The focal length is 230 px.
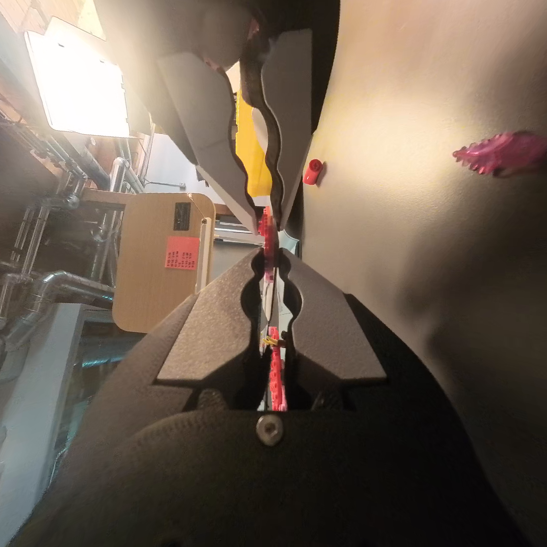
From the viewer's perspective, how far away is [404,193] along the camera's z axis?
12.4 cm

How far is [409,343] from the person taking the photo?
0.371 ft

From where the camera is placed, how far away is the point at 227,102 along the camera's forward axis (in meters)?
0.104

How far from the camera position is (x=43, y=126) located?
2187 millimetres

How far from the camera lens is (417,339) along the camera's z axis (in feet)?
0.355

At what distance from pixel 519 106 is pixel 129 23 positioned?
0.446 ft

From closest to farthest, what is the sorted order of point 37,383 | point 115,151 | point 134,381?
1. point 134,381
2. point 37,383
3. point 115,151

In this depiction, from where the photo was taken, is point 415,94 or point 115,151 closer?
point 415,94

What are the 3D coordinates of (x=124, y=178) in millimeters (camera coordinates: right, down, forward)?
(-2262, -1451, 3494)

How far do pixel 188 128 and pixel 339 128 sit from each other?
16.8cm

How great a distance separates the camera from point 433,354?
0.099 meters

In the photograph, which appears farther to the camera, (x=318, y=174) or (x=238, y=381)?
(x=318, y=174)

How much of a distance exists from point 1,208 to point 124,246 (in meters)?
3.007

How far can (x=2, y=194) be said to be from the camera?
2296 millimetres

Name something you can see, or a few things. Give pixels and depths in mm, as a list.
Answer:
- thin red studded toy-brick plate (270, 236): 128 mm
- pale table (414, 207): 116 mm

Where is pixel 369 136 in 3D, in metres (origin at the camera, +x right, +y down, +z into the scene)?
(0.069, -0.098, 0.165)

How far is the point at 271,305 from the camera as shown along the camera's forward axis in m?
0.503

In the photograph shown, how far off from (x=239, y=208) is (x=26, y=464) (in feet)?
11.497
